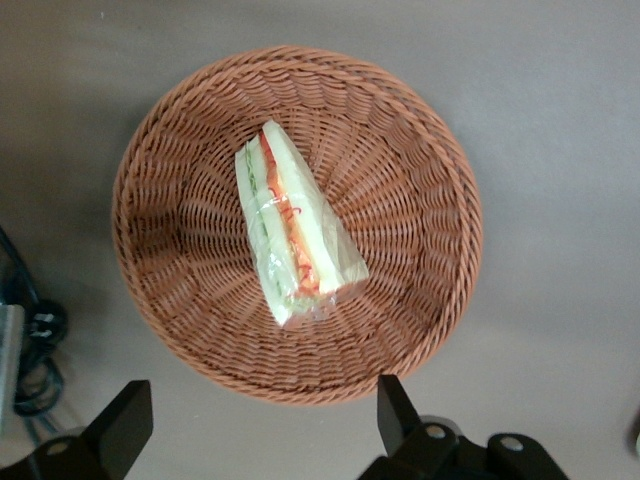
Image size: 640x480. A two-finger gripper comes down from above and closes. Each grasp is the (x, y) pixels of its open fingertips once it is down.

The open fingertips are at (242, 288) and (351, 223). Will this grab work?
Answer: Yes

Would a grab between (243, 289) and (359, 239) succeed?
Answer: Yes

